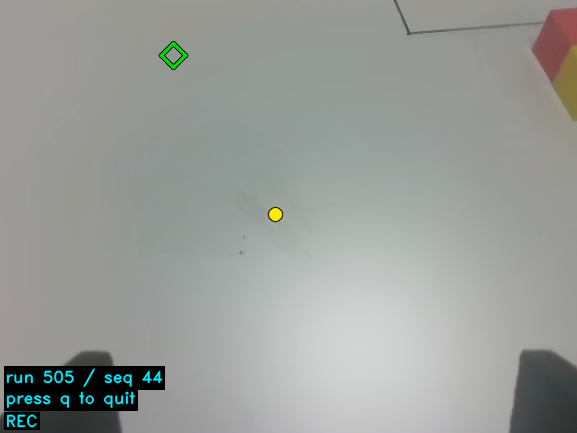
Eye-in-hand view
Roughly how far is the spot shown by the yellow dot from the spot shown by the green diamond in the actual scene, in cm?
Around 16.1 centimeters
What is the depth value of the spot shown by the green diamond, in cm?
Around 48.8 centimeters
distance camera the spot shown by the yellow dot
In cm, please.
Around 41.3 centimeters
